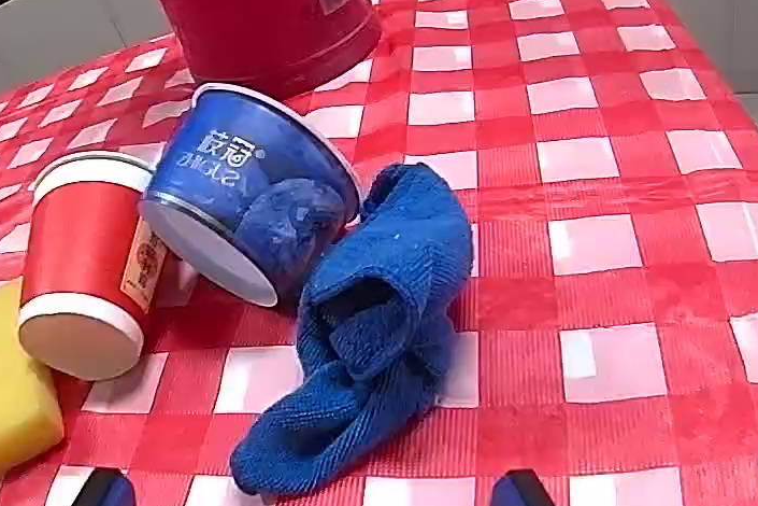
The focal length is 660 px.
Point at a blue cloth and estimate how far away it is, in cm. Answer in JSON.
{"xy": [371, 311], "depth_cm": 19.0}
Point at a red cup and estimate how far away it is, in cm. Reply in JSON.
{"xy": [90, 272], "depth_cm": 24.7}
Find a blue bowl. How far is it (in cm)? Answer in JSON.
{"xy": [246, 195], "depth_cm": 22.7}
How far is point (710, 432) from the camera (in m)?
0.175
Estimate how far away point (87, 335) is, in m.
0.248
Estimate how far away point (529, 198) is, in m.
0.266
